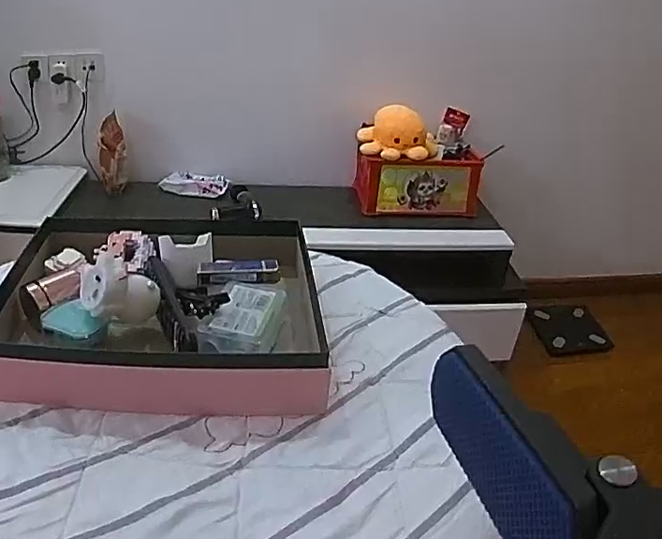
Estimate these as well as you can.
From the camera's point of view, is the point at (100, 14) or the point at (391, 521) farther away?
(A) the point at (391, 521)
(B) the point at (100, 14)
B
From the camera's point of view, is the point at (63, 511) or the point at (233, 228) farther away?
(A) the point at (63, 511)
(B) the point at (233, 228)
B
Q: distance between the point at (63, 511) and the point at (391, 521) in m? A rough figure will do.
0.2 m
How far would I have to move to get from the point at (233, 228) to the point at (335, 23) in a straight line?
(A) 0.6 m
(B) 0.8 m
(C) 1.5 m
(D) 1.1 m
D
